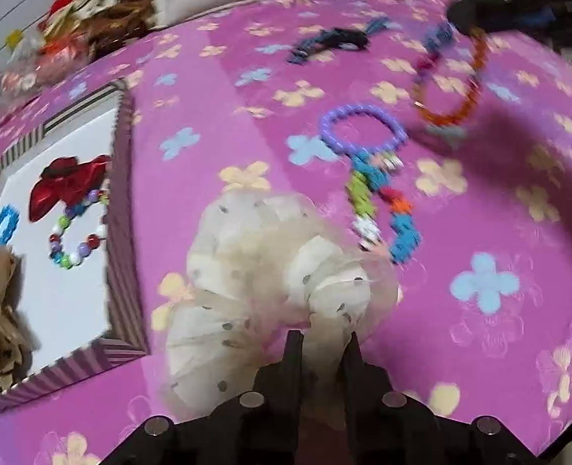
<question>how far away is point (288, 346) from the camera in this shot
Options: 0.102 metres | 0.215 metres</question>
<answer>0.102 metres</answer>
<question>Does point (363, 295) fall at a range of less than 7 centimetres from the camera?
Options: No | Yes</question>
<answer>No</answer>
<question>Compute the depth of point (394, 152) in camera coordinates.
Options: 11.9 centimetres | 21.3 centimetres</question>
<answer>21.3 centimetres</answer>
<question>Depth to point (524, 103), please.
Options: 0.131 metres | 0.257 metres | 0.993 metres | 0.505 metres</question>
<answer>0.257 metres</answer>
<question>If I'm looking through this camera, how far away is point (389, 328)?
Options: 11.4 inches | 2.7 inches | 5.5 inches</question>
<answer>5.5 inches</answer>
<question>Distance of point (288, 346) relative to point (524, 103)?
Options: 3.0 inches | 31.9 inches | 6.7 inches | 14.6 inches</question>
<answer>14.6 inches</answer>
